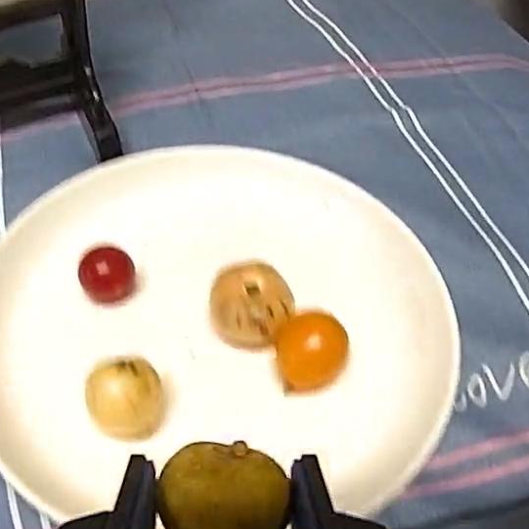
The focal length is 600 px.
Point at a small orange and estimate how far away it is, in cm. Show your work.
Position in the image: (315, 343)
Endpoints: (308, 310), (316, 388)
Size in the image = sqrt((316 - 308)^2 + (388 - 310)^2) = 78 px
Actual size: about 3.8 cm
Depth = focal length * actual size / size in the image = 600 * 3.8 / 78 = 29.2 cm
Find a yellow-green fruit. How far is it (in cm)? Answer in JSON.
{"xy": [222, 498], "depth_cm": 11.2}
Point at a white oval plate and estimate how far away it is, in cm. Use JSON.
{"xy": [190, 210], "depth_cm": 36.6}
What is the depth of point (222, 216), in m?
0.365
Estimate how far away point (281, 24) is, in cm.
50.6
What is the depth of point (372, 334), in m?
0.317
